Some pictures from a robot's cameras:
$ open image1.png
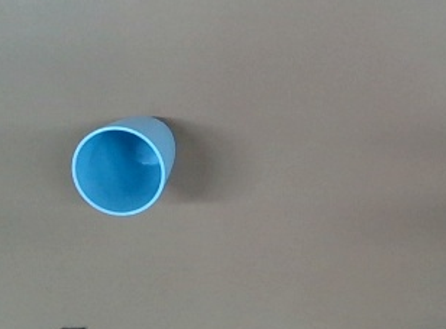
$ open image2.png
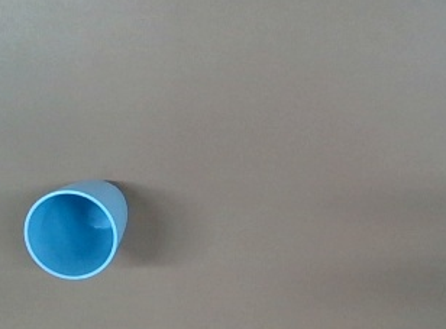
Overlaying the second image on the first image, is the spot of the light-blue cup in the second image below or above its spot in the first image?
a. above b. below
b. below

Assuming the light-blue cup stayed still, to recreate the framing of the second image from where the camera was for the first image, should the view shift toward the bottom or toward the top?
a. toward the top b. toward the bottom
a. toward the top

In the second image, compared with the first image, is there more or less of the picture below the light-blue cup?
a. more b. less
b. less

